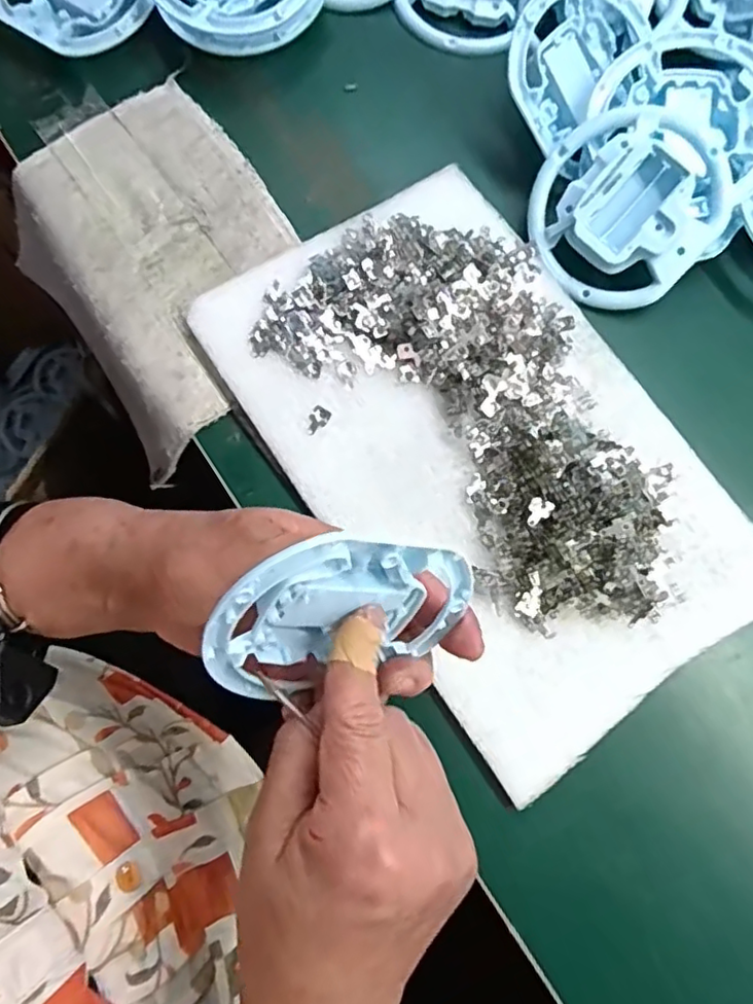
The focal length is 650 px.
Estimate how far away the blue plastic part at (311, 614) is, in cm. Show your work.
Endpoints: (200, 646), (470, 568)
Actual size ~ 11.1 cm
Size in pixels = sqrt((470 - 200)**2 + (646 - 568)**2) = 281 px
Distance = focal length * actual size / size in pixels = 650 * 11.1 / 281 = 25.7 cm
